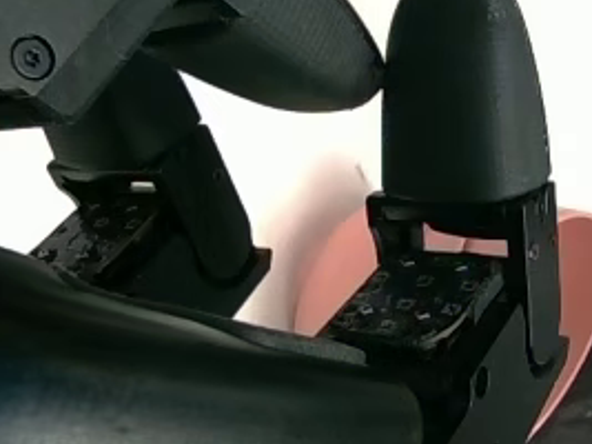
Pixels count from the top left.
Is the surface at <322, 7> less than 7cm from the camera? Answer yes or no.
No

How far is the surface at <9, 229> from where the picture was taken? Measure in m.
0.260m

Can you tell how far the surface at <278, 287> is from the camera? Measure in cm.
37.2cm

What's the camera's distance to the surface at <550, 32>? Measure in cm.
56.7cm

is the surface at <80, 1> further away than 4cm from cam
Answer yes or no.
Yes

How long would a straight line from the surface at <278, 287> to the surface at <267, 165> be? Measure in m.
0.054m

